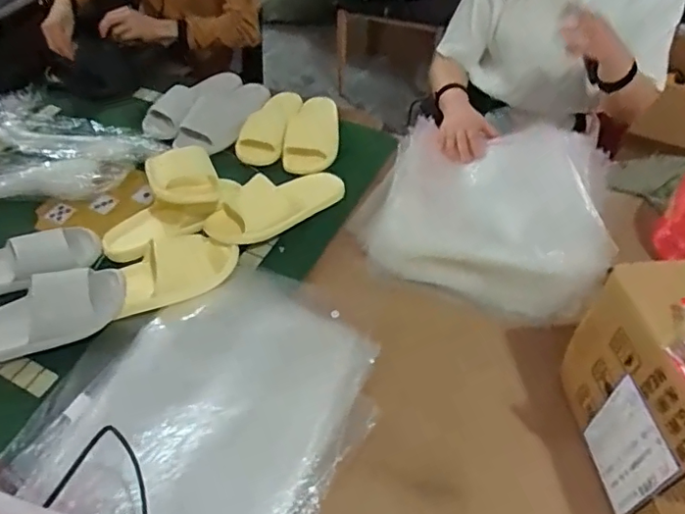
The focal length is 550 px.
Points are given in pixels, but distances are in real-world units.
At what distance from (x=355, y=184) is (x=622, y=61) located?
0.52 meters

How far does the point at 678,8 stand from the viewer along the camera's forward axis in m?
1.07

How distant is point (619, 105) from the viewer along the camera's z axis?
1.16 metres

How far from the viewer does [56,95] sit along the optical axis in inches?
44.17

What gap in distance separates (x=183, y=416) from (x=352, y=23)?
171.7 cm

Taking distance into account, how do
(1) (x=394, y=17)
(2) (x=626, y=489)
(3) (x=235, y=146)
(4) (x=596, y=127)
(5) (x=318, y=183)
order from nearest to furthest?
(2) (x=626, y=489), (5) (x=318, y=183), (3) (x=235, y=146), (4) (x=596, y=127), (1) (x=394, y=17)

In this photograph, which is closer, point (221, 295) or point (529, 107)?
point (221, 295)

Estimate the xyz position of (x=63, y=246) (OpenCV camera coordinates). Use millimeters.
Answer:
(-448, -16, 859)

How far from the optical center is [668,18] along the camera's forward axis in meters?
1.10

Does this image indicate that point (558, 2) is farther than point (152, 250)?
Yes

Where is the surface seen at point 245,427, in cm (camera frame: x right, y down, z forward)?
(-12.9, 22.6, 72.5)

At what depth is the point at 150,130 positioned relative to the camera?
3.465 feet

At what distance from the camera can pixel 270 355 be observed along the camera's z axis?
78.6cm

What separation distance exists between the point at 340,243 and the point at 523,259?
0.29 metres

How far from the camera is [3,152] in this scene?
3.305 feet

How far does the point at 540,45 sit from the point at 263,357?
2.856ft

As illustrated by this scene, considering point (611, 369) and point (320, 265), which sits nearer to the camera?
point (611, 369)

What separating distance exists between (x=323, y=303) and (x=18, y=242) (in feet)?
1.61

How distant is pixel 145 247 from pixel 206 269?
0.12m

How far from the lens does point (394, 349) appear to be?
2.814 feet

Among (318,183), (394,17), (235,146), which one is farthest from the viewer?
(394,17)

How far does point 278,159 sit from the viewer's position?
3.425ft

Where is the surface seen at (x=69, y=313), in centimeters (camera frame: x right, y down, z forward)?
(-38.8, 8.0, 76.0)
